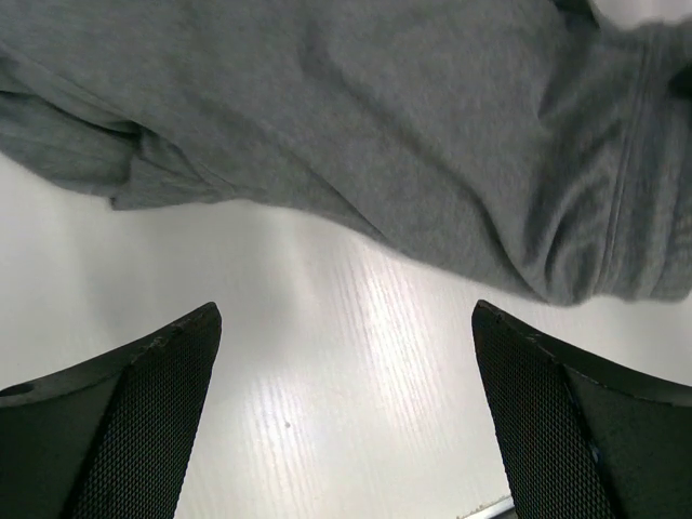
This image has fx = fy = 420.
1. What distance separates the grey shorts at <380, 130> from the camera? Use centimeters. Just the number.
24.6
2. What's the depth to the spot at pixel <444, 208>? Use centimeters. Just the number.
26.1
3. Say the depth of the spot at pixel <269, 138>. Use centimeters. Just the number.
22.7
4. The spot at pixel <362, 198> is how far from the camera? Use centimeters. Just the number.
24.2
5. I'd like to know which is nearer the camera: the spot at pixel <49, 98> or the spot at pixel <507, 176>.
spot at pixel <49, 98>
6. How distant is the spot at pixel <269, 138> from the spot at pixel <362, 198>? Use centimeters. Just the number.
6.3
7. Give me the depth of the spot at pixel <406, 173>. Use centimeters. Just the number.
25.2
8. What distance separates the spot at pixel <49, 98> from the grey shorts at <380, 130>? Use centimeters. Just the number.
17.5
